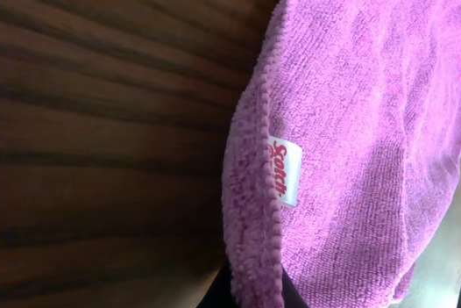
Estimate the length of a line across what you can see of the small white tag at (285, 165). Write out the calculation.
True size ≈ 2.3 cm
Edges: (285, 140), (285, 204)
Size in pixels = 204 - 140 = 64 px
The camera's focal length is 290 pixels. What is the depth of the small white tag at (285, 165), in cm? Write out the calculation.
Distance = focal length · true size / size in pixels = 290 · 2.3 / 64 = 10.4 cm
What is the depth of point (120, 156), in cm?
7.0
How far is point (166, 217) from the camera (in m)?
0.082
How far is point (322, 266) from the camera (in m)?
0.125
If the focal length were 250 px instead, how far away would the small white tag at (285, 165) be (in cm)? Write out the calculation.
Distance = focal length · true size / size in pixels = 250 · 2.3 / 64 = 9.0 cm
